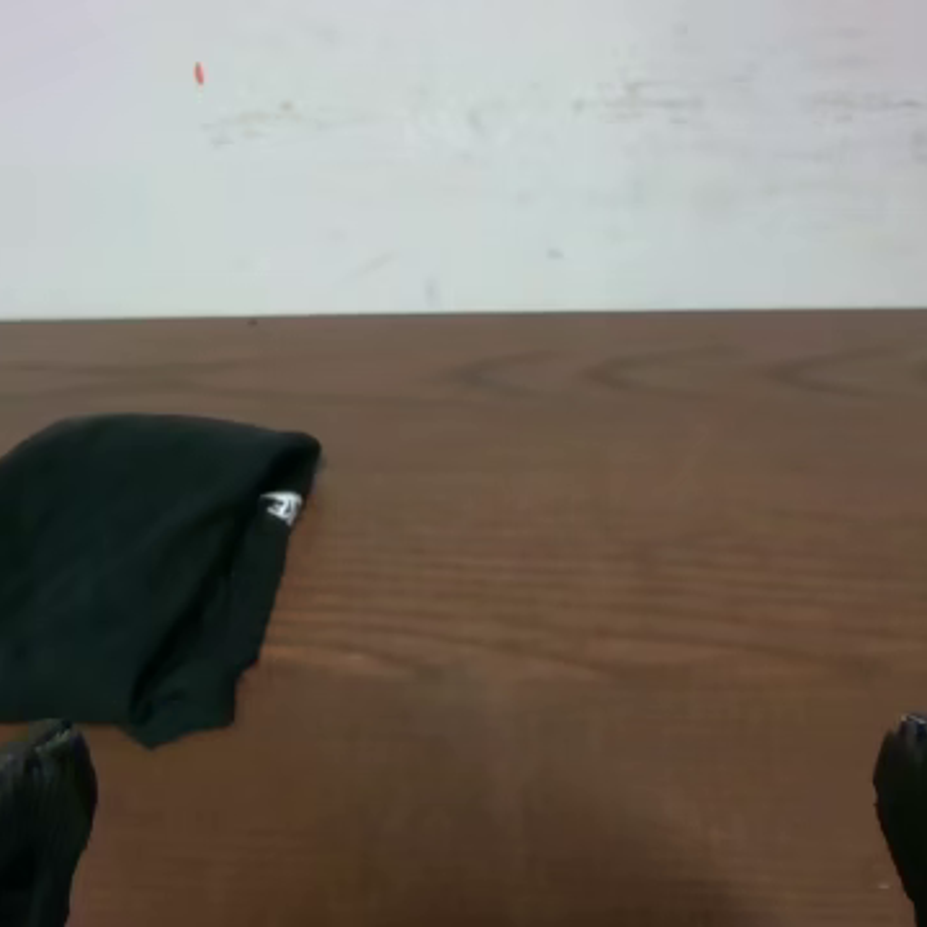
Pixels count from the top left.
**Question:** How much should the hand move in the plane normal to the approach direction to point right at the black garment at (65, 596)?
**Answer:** It's 16.2 centimeters left and 11.4 centimeters down in the gripper's frame.

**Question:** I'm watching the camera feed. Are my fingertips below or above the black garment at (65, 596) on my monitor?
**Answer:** The fingertips appear below the black garment at (65, 596) in the photo.

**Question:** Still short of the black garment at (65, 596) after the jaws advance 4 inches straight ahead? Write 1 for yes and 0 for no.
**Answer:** 1

